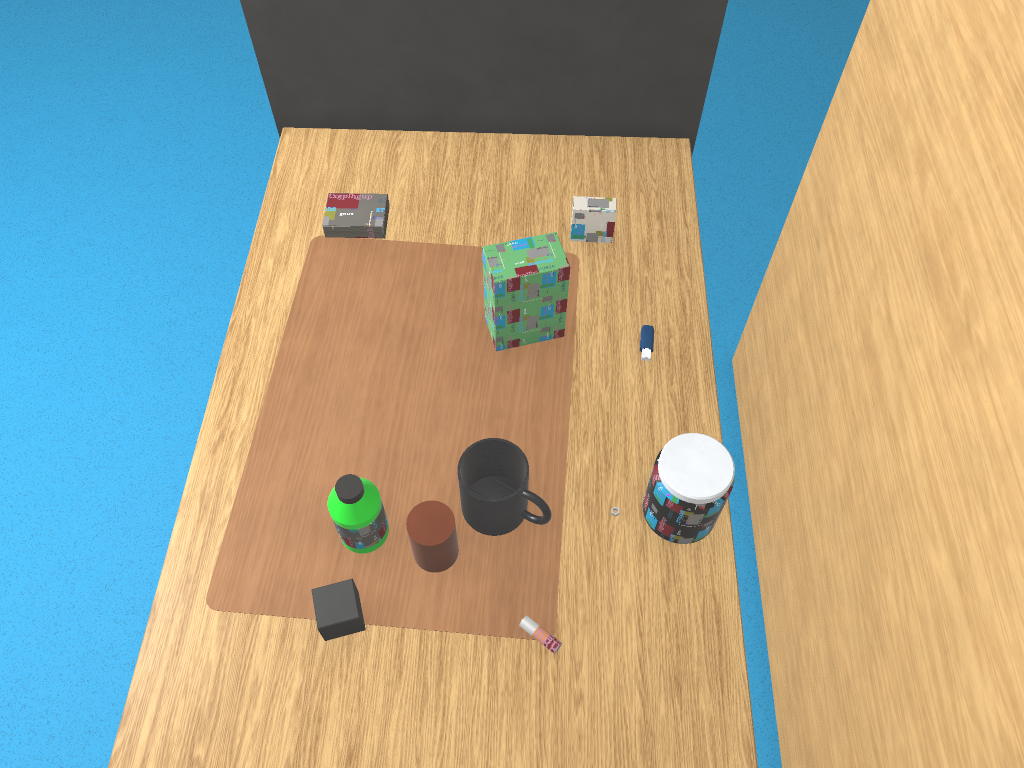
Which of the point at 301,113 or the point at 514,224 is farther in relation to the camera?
the point at 301,113

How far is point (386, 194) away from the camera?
1.29 m

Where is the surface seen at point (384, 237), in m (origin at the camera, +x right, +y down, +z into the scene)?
(-0.191, -0.220, 1.279)

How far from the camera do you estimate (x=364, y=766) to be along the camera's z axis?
885 millimetres

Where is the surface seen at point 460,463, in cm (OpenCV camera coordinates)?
(-5.8, 9.0, 96.8)

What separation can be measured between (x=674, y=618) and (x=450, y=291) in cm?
54.8

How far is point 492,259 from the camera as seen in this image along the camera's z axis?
1065 mm

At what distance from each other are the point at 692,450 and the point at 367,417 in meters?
0.42

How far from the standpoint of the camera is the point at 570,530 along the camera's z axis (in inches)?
40.46

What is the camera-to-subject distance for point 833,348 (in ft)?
4.30

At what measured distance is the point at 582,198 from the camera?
48.63 inches

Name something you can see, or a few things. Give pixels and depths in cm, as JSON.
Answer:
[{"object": "box", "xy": [593, 219], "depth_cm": 123.9}, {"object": "cylinder", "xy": [433, 536], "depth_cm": 93.5}]

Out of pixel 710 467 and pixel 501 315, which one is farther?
pixel 501 315

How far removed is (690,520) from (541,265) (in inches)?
14.07

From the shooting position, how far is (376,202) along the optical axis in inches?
50.60

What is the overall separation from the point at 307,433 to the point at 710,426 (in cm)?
52.1

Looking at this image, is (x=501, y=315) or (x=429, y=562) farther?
(x=501, y=315)

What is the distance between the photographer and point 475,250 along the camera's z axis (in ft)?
4.17
